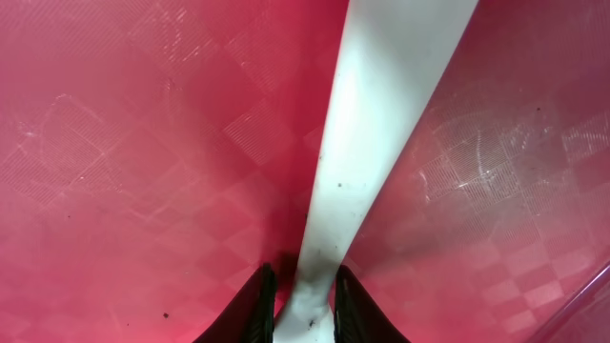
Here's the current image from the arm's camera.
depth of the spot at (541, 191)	3.4 inches.
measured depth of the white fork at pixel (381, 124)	2.7 inches.
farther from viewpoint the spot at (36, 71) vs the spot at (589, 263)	The spot at (589, 263).
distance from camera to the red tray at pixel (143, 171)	2.9 inches.
